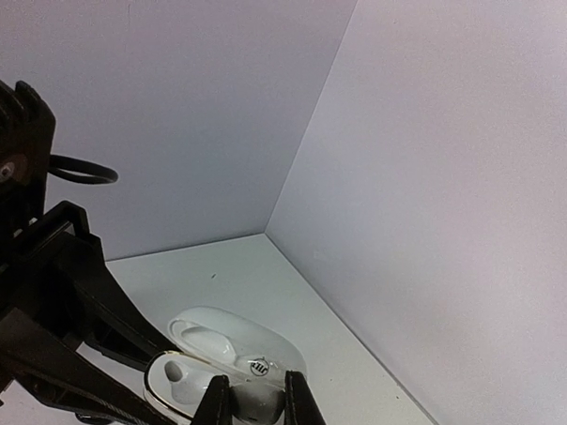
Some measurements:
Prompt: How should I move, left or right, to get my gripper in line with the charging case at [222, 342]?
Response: Left

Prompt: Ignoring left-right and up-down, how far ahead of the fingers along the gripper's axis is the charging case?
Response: 2 cm

